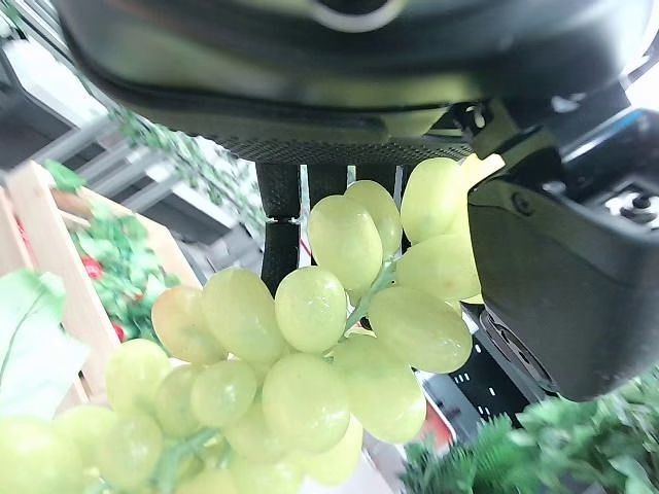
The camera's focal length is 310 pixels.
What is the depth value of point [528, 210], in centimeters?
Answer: Approximately 5.9 cm
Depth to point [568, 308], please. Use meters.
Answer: Approximately 0.060 m
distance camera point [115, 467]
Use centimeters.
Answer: Approximately 14.5 cm
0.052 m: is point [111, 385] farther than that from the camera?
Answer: Yep
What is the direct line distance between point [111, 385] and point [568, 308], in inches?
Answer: Approximately 6.1 in
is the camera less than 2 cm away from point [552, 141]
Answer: Nope
